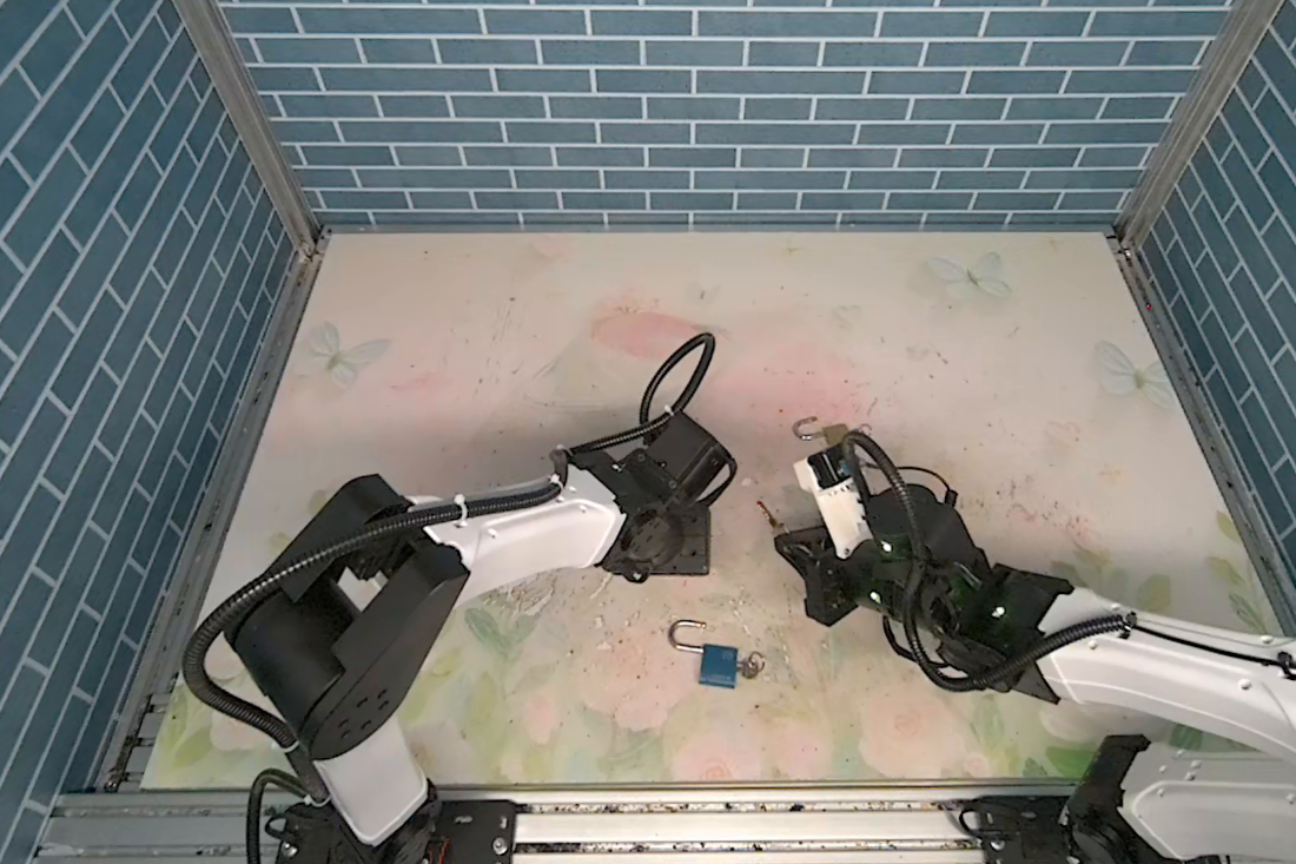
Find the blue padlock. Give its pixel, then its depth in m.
(719, 665), 0.848 m
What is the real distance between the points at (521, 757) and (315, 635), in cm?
41.0
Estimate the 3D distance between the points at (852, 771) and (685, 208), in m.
0.742
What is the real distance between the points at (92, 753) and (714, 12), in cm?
99.7
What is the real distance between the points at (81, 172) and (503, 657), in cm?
61.1
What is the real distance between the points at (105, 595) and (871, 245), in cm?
98.5
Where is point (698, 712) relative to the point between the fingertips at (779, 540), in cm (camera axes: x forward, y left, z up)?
-1.8, 7.9, -15.9
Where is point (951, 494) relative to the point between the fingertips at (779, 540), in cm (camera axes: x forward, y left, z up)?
-12.1, -13.1, 7.1
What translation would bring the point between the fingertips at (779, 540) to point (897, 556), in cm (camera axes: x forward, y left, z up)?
-18.6, -7.0, 3.7
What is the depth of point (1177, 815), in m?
0.600
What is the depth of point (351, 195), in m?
1.231
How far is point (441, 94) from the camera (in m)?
1.101
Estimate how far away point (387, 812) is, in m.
0.619
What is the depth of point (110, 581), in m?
0.850
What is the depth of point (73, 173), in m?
0.803
